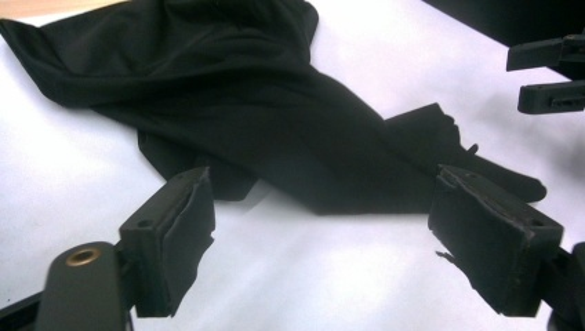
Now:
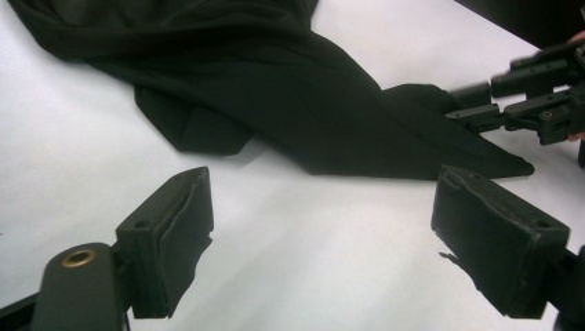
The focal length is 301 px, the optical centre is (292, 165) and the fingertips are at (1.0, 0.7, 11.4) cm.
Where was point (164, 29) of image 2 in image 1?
[166, 74]
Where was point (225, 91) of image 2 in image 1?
[228, 135]
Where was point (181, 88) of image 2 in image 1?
[184, 134]
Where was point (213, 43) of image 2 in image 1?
[214, 85]
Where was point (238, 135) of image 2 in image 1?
[242, 182]
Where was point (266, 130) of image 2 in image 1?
[268, 173]
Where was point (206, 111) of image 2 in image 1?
[209, 157]
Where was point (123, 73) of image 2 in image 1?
[127, 119]
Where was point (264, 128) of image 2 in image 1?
[265, 172]
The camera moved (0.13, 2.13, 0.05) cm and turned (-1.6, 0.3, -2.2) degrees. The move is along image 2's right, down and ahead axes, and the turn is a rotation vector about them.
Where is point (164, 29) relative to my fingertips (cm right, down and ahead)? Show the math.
Match in image 1: (166, 74)
Lens distortion: small
Without the rotation = (166, 74) rotated by (1.6, -0.3, 2.2) degrees = (167, 60)
Shift in y = 60 - 29 = 31 px
Pixels from centre = 60 - 165 = -105 px
Depth = (focal length × move down - pixels from centre × move ahead) / shift = (301 × 2.13 - (-105) × 0.05) / 31 = (641.13 - (-5.25)) / 31 = 646.38 / 31 = 20.9 cm
Right of the camera = (x - centre x) × depth / focal length = (164 - 292) × 20.9 / 301 = -8.9 cm
Down from the camera = (y - centre y) × depth / focal length = (29 - 165) × 20.9 / 301 = -9.4 cm
Offset = (right, down, depth) - fingertips = (-8.9, -9.4, 20.9) - (1.0, 0.7, 11.4) = (-9.9, -10.1, 9.5) cm
Is that point where the fingertips would close? no
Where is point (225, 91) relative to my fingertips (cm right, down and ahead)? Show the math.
Match in image 1: (228, 135)
Lens distortion: small
Without the rotation = (228, 135) rotated by (1.6, -0.3, 2.2) degrees = (228, 124)
Shift in y = 124 - 91 = 33 px
Pixels from centre = 124 - 165 = -41 px
Depth = (focal length × move down - pixels from centre × move ahead) / shift = (301 × 2.13 - (-41) × 0.05) / 33 = (641.13 - (-2.05)) / 33 = 643.18 / 33 = 19.5 cm
Right of the camera = (x - centre x) × depth / focal length = (225 - 292) × 19.5 / 301 = -4.3 cm
Down from the camera = (y - centre y) × depth / focal length = (91 - 165) × 19.5 / 301 = -4.8 cm
Offset = (right, down, depth) - fingertips = (-4.3, -4.8, 19.5) - (1.0, 0.7, 11.4) = (-5.3, -5.5, 8.1) cm
Is that point where the fingertips would close? no
